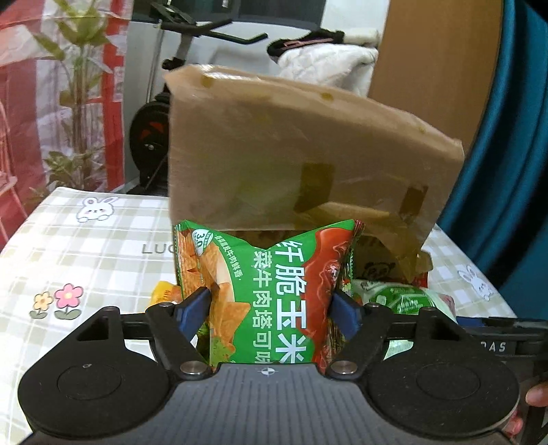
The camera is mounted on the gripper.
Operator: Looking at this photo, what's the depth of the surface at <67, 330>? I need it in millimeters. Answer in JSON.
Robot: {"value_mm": 189}
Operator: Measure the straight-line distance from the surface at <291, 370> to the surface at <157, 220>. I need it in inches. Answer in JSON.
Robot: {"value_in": 14.0}
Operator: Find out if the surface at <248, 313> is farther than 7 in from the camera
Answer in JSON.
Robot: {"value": false}
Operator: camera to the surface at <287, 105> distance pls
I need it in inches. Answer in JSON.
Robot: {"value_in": 6.7}
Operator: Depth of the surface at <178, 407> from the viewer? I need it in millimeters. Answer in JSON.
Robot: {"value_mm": 44}
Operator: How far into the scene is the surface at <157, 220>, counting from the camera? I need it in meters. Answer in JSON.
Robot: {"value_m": 0.364}
